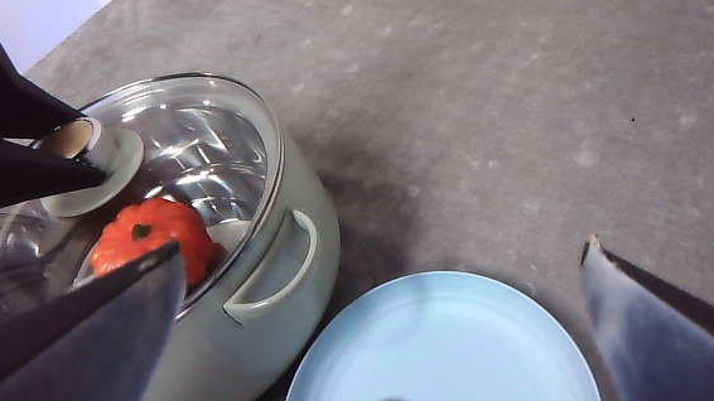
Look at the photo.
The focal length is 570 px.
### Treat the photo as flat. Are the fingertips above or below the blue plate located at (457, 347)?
Above.

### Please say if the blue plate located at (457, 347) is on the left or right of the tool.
Right.

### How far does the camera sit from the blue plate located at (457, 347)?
396 millimeters.

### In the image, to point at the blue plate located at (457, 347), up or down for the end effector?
Down.

